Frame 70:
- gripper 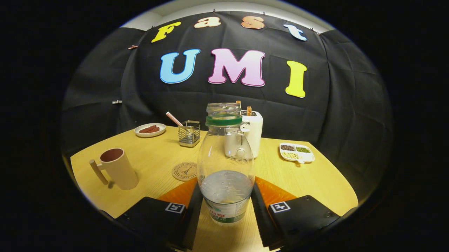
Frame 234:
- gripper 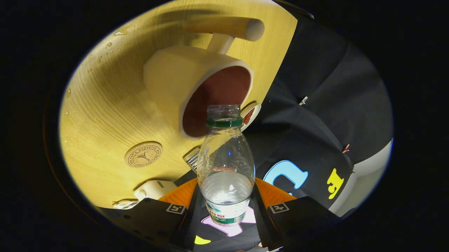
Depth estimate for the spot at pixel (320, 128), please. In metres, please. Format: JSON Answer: {"estimate_m": 0.811}
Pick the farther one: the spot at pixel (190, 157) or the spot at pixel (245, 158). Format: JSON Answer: {"estimate": "spot at pixel (190, 157)"}
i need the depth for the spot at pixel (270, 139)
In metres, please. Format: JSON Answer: {"estimate_m": 0.747}
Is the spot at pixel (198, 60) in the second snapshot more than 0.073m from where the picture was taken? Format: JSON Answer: {"estimate": false}
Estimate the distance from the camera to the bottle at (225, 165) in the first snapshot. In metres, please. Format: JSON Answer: {"estimate_m": 0.090}
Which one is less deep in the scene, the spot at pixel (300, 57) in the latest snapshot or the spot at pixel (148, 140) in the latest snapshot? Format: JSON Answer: {"estimate": "spot at pixel (148, 140) in the latest snapshot"}
